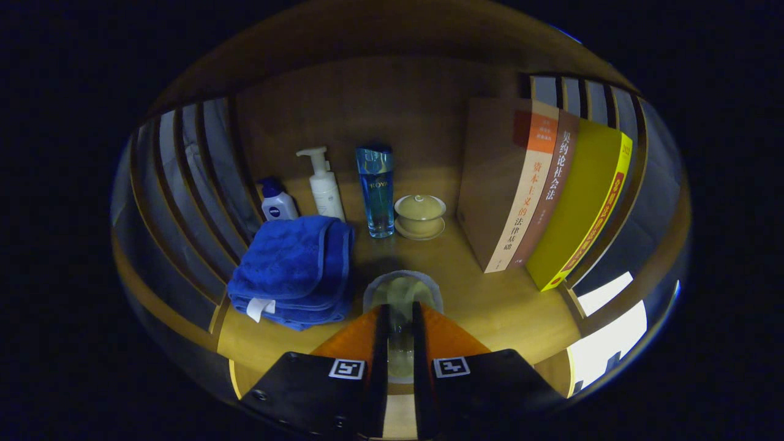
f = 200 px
the tall blue bottle how wide
(in cm) Roughly is fine.
I'd say 5cm.

What is the depth value of the tall blue bottle? (in cm) Roughly is fine.
Roughly 26cm from the viewpoint.

